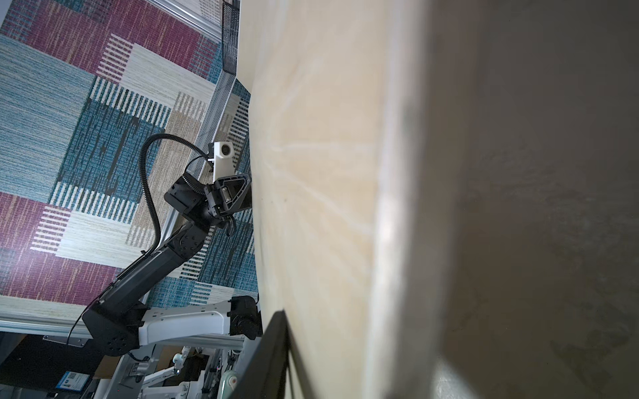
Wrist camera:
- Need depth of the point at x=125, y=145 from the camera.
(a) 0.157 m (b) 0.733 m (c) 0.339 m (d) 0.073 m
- (b)
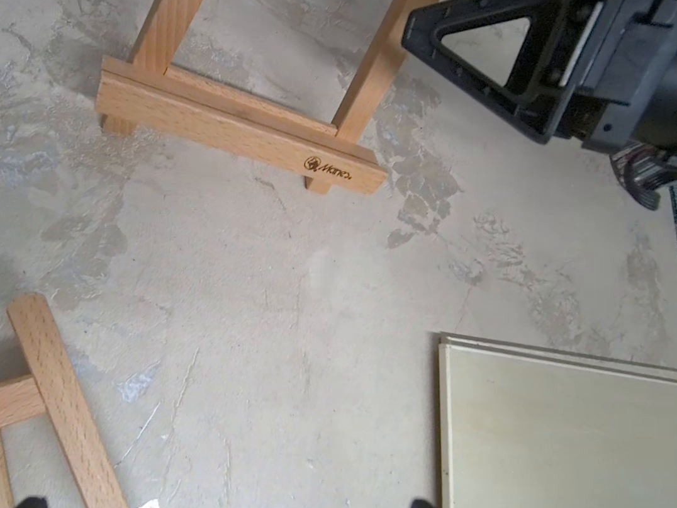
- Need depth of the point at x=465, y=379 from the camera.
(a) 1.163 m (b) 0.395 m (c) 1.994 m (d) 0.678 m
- (b)
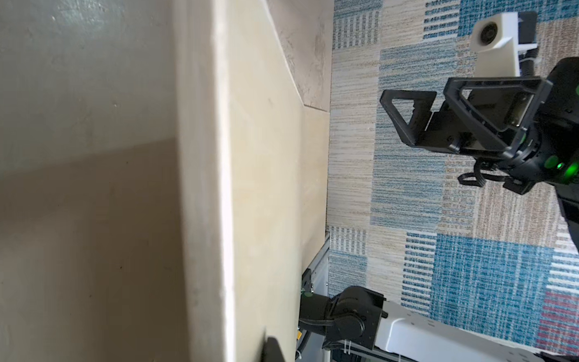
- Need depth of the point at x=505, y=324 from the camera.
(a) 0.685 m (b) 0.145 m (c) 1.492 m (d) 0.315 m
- (a)
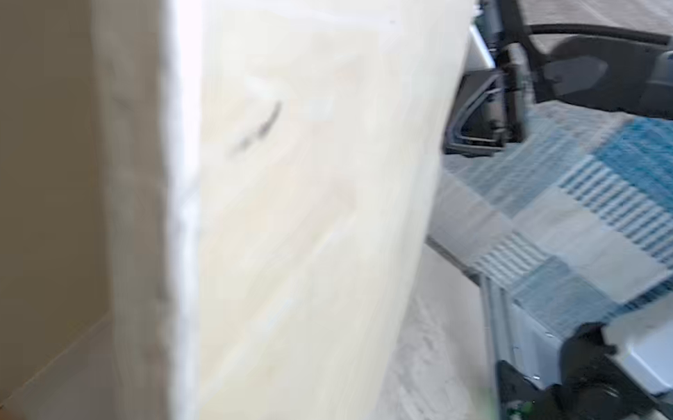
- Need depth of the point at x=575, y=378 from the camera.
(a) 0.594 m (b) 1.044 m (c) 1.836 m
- (a)
